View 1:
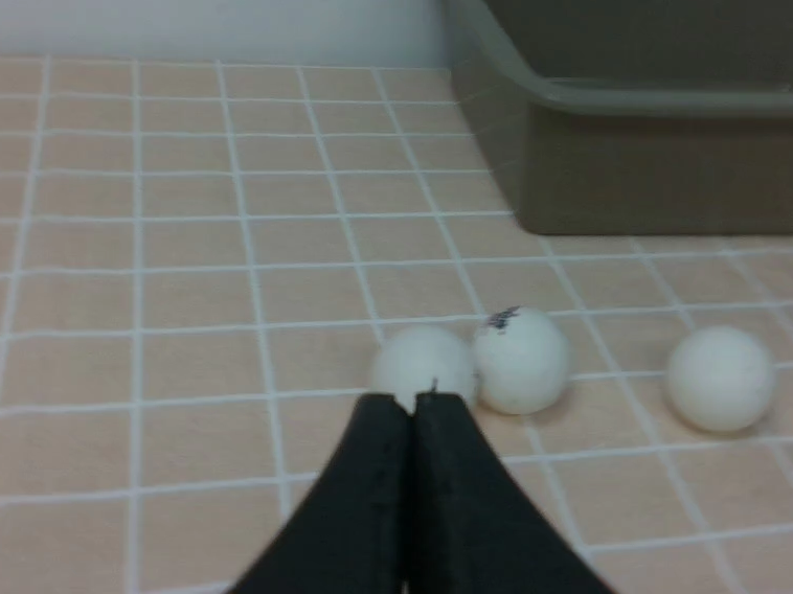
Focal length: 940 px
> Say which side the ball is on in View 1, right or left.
Right.
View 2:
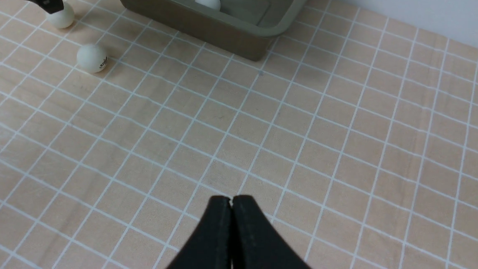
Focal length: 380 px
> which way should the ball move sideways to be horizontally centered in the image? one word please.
Right.
